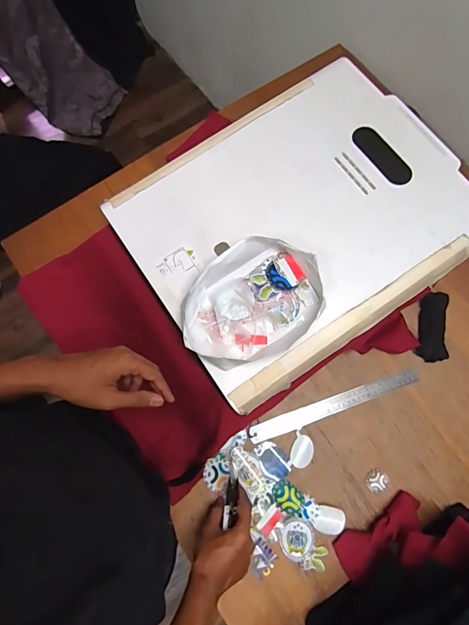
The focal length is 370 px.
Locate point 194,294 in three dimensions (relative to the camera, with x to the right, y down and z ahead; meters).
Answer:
(-0.055, -0.024, 0.506)

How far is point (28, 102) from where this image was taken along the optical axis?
1.757 m

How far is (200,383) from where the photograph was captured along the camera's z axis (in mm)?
604

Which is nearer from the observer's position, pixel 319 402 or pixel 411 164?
pixel 411 164

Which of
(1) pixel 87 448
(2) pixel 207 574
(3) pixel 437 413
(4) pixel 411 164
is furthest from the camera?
(3) pixel 437 413

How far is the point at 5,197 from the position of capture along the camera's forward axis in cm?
127.3

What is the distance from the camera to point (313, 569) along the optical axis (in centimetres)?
60.1

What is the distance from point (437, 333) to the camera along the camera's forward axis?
0.689 metres

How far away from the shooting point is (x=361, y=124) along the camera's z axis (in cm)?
62.1

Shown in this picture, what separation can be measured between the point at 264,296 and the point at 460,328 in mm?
422

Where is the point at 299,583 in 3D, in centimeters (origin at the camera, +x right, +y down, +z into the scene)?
(10.5, 43.8, 59.7)

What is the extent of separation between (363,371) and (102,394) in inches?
18.38

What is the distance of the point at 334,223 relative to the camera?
581mm

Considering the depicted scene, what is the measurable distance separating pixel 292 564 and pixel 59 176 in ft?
4.236

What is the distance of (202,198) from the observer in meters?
0.592

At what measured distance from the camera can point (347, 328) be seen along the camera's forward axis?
0.538 metres

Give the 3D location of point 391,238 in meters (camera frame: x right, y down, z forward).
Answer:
(0.243, -0.115, 0.570)

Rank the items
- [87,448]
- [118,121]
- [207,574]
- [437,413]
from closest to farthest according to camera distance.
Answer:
1. [87,448]
2. [207,574]
3. [437,413]
4. [118,121]

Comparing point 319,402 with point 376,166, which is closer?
point 376,166

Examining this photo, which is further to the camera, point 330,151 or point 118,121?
point 118,121

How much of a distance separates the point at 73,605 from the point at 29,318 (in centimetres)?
146.2

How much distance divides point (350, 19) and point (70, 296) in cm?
171.1

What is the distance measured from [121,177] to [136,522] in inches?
27.17
